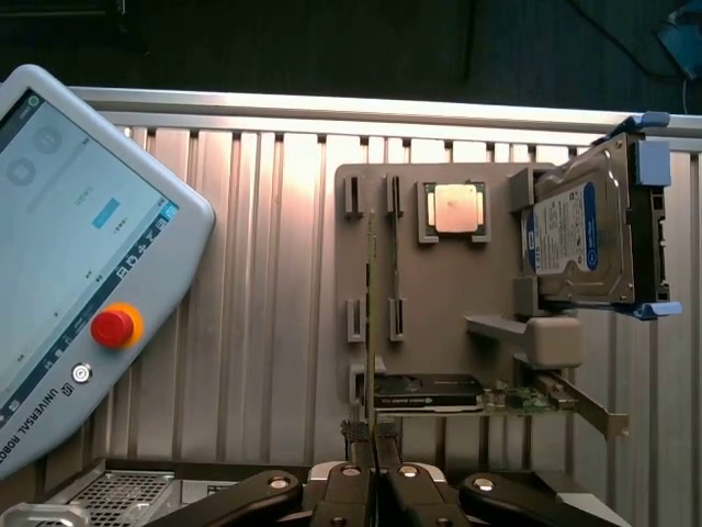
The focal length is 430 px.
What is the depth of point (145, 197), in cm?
36.0
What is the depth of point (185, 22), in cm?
126.8
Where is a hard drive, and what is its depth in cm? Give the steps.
Location: (590, 227)
Edges: (595, 146), (595, 302)
Span in pixels = 302 - 146 = 156 px
Real span ≈ 10.2 cm
Distance = focal length × real span / span in pixels = 430 × 10.2 / 156 = 28.1 cm
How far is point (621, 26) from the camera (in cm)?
133.7
